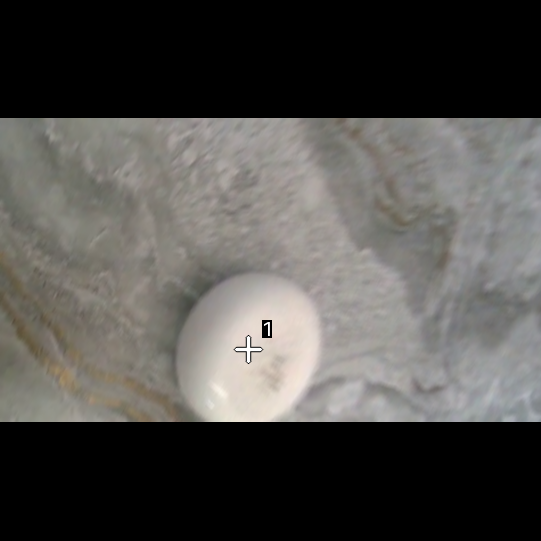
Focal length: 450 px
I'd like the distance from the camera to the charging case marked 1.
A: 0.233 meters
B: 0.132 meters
B
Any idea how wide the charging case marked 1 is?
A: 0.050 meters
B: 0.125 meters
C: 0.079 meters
A
